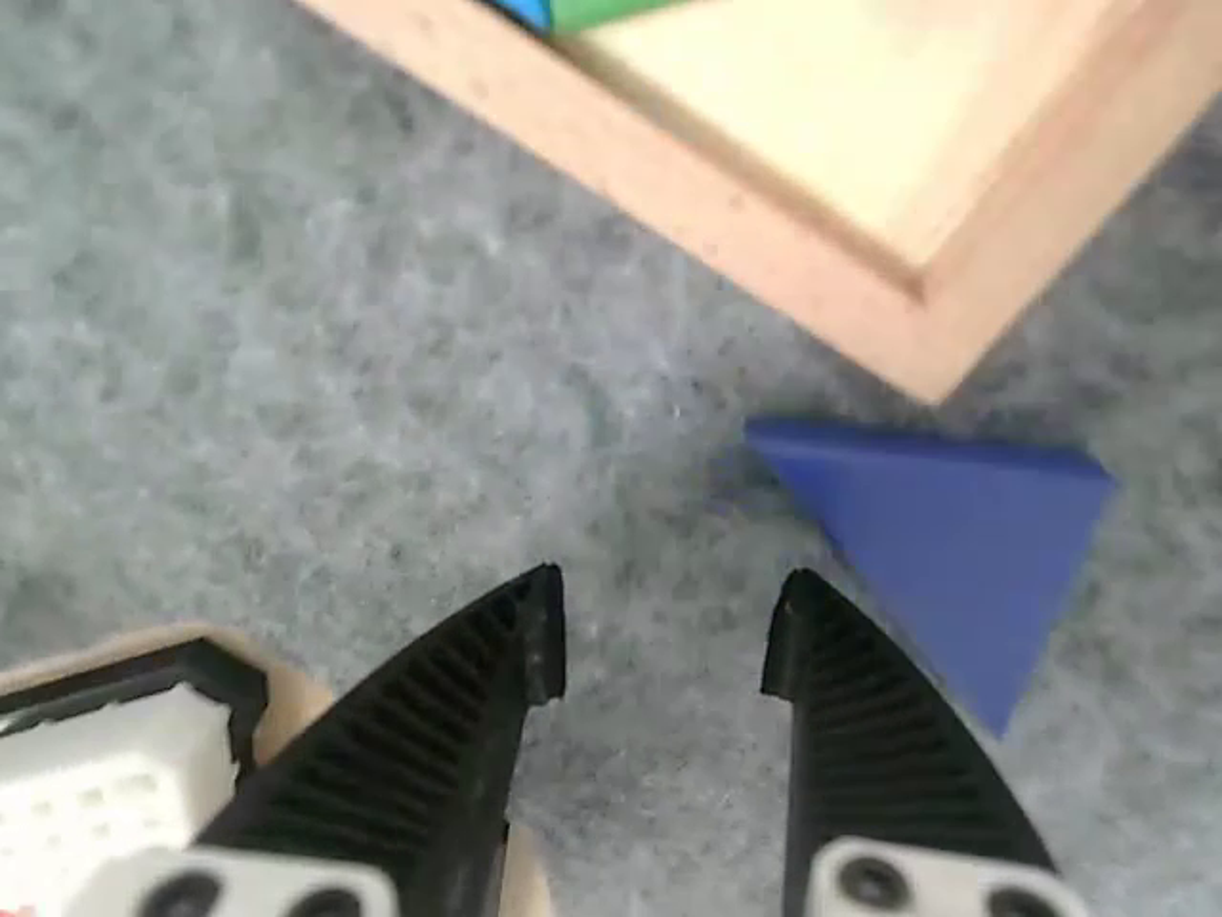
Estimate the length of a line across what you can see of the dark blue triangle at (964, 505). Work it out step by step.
Actual size ≈ 3.2 cm
Edges: (868, 583), (1038, 447)
Apparent size = sqrt((1038 - 868)^2 + (583 - 447)^2) = 218 px
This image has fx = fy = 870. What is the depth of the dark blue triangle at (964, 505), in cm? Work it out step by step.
Distance = focal length * actual size / apparent size = 870 * 3.2 / 218 = 12.8 cm
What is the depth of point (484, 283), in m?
0.12
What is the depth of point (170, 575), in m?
0.14
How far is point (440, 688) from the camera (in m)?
0.10
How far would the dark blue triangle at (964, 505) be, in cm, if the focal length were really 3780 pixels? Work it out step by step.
Distance = focal length * actual size / apparent size = 3780 * 3.2 / 218 = 55.5 cm
